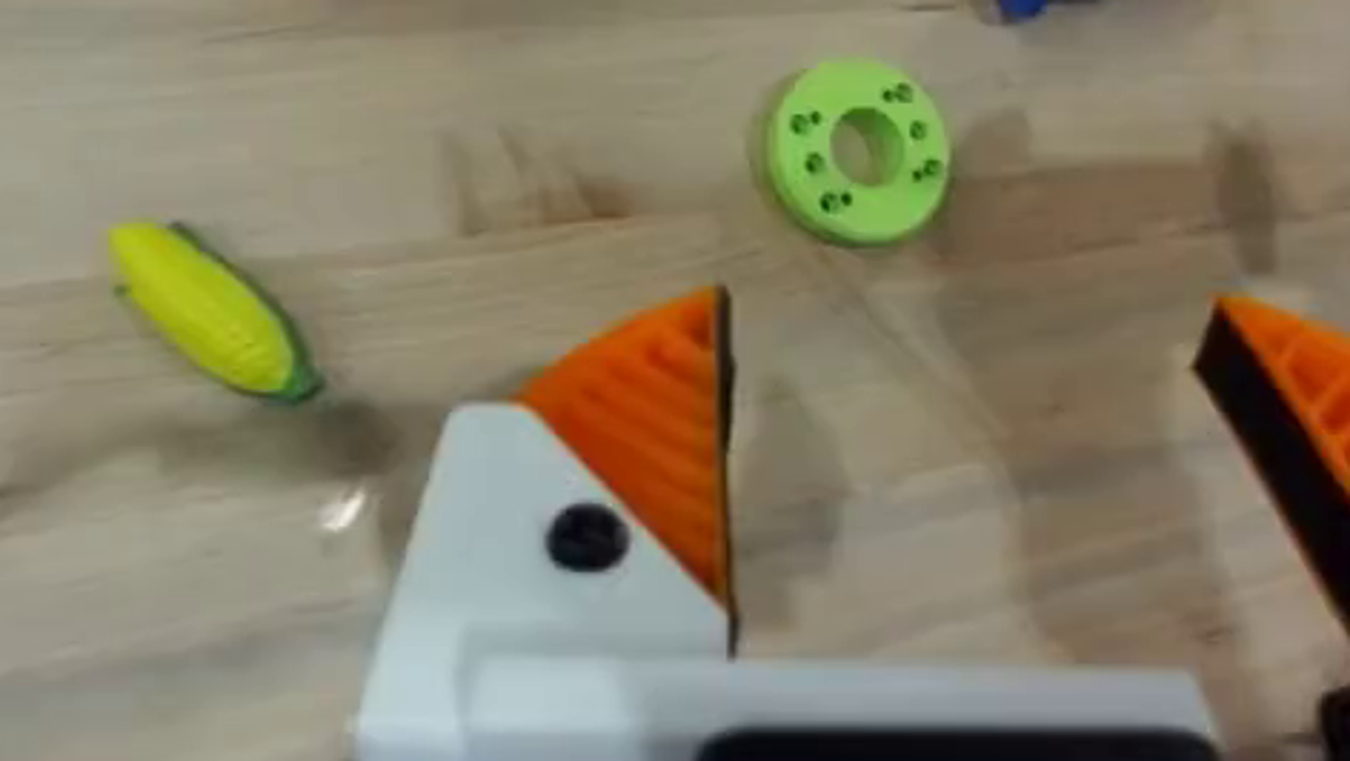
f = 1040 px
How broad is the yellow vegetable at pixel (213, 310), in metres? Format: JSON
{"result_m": 0.037}
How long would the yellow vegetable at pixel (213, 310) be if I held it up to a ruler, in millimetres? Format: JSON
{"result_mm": 95}
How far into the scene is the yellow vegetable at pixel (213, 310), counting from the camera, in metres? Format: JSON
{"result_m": 0.380}
